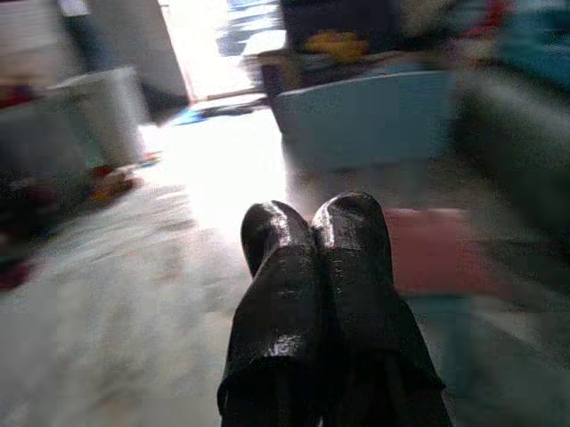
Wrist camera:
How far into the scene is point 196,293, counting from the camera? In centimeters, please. 109 cm
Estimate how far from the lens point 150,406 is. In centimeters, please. 82 cm
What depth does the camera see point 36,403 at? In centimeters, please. 86 cm
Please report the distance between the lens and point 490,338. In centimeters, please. 84 cm
